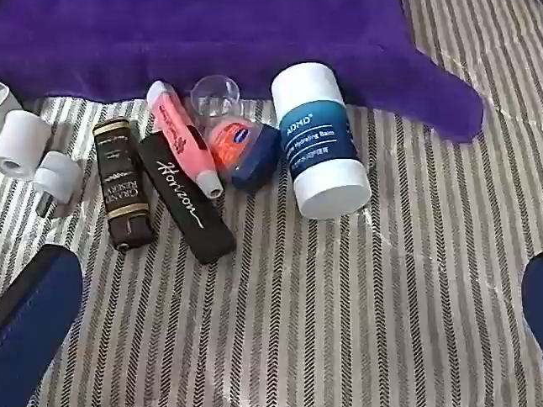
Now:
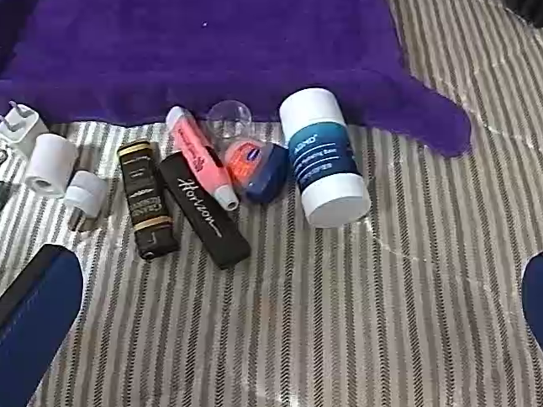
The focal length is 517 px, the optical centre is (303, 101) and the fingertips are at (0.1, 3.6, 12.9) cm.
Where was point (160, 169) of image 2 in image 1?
[138, 150]
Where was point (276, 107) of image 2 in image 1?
[268, 83]
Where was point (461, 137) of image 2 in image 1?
[472, 121]
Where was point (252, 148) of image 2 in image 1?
[240, 128]
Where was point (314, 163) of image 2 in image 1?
[309, 147]
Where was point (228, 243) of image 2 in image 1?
[211, 235]
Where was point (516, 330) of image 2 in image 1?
[527, 337]
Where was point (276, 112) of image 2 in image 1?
[268, 88]
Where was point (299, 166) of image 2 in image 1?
[292, 150]
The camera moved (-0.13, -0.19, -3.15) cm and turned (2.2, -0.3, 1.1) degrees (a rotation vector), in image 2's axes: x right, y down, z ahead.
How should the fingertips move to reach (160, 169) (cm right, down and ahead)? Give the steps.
Same point in image 1: (138, 150)
Lens distortion: small
Corrected for the turn = (138, 150) rotated by (-2.2, 0.3, -1.1) degrees = (141, 173)
Disparity in x = 141 − 160 = -19 px
Pixels from centre = 141 − 303 = -162 px
Depth = (focal length × move right − pixels from centre × move ahead) ÷ disparity = (517 × (-0.13) − (-162) × (-3.15)) ÷ (-19) = (-67.21 − 510.3) ÷ (-19) = -577.51 ÷ (-19) = 30.4 cm
Right of the camera ≈ -8.7 cm
Down from the camera ≈ 4.1 cm
From the fingertips = (right, down, depth) − fingertips = (-8.7, 4.1, 30.4) − (0.1, 3.6, 12.9) = (-8.8, 0.5, 17.5) cm
Between the fingers? no
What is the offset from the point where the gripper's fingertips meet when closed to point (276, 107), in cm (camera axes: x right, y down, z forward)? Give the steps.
Same point in image 1: (268, 83)
Lens distortion: small
Corrected for the turn = (268, 83) rotated by (-2.2, 0.3, -1.1) degrees = (271, 104)
Disparity in x = 271 − 276 = -5 px, too small to triangulate
Estimated depth ≈ 32.3 cm
Right of the camera = (x − centre x) × depth ÷ focal length = (276 − 303) × 32.3 ÷ 517 = -1.7 cm
Down from the camera = (y − centre y) × depth ÷ focal length = (107 − 101) × 32.3 ÷ 517 = 0.4 cm
From the fingertips = (right, down, depth) − fingertips = (-1.7, 0.4, 32.3) − (0.1, 3.6, 12.9) = (-1.8, -3.2, 19.4) cm
Between the fingers? no
